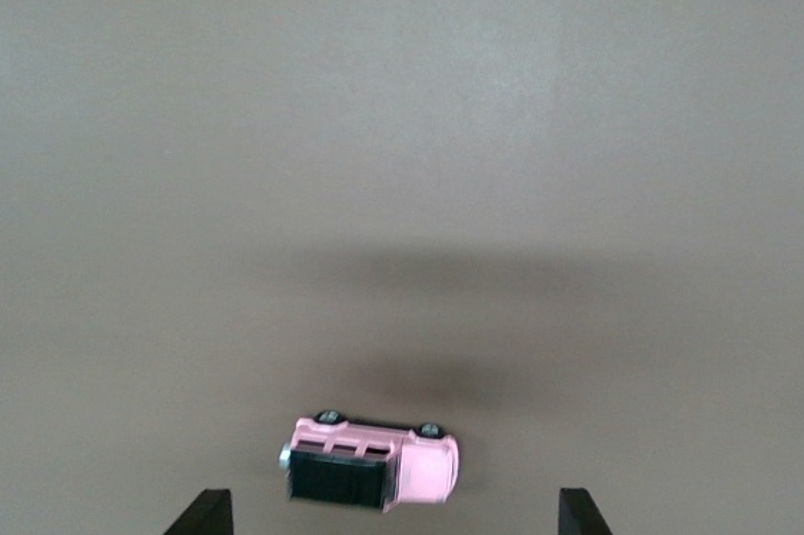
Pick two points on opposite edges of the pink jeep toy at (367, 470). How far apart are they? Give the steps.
Physical size ≈ 6.2 cm
Edge pixels: (363, 506), (374, 422)
Size in pixels = √((374 - 363)² + (506 - 422)²) = 85 px
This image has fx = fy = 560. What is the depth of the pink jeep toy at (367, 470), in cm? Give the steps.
Depth = focal length × physical size / size in pixels = 560 × 6.2 / 85 = 40.8 cm
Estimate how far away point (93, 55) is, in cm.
38.8
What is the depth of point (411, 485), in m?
0.417
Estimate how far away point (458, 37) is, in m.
0.367
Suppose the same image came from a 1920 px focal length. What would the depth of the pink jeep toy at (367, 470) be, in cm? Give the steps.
Depth = focal length × physical size / size in pixels = 1920 × 6.2 / 85 = 140.0 cm
